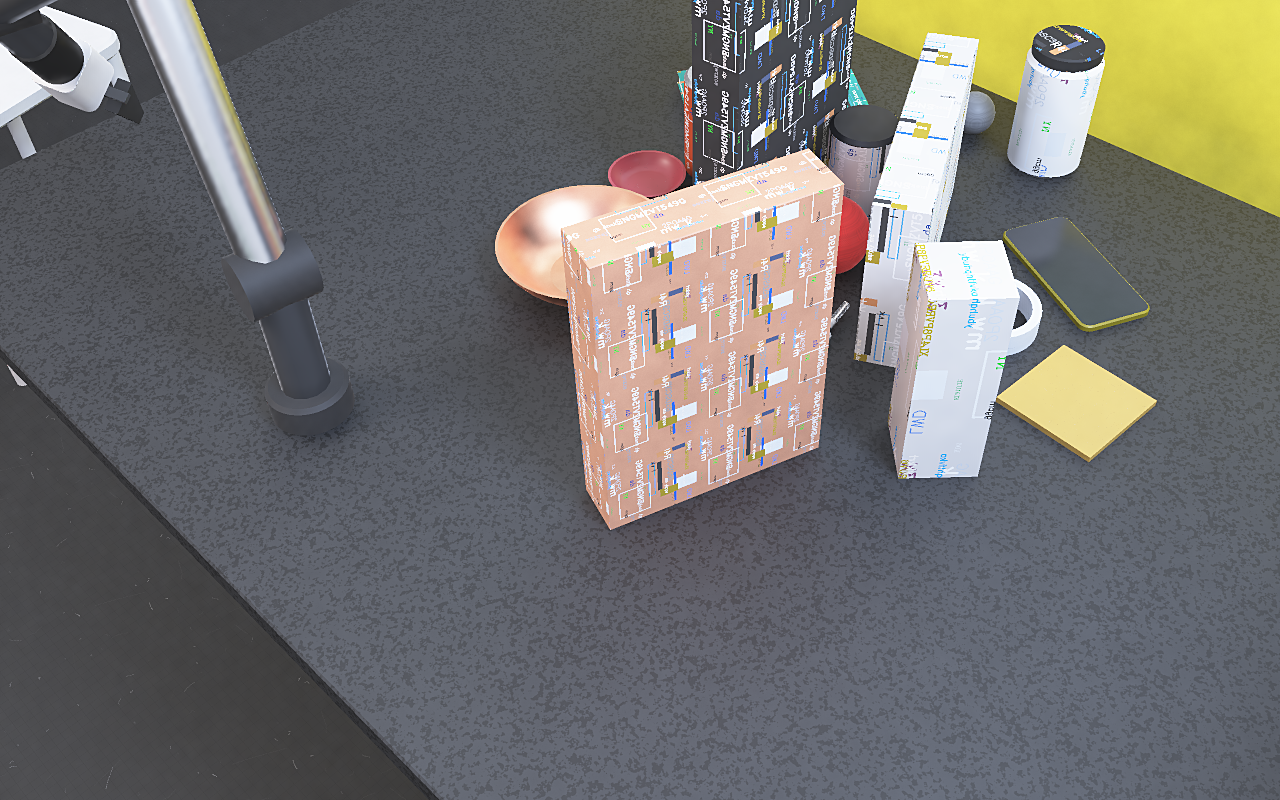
Need depth of the ball @ [978, 113] from the camera. Give it in feet. A rough figure will do. Tell me briefly.
Answer: 5 ft.
Tell me whether the spot at pixel [681, 142] is closer to the camera than the spot at pixel [1099, 288]. True or false?
Answer: false
At what distance from the camera does the box @ [950, 357] appear, in feet? A rough figure will do. Tell me briefly.
Answer: Estimated at 3 ft.
how far between the spot at pixel [89, 459] and the box @ [950, 357]
Give it in feet. A rough figure will do. Tell me briefly.
Answer: Just about 5 ft.
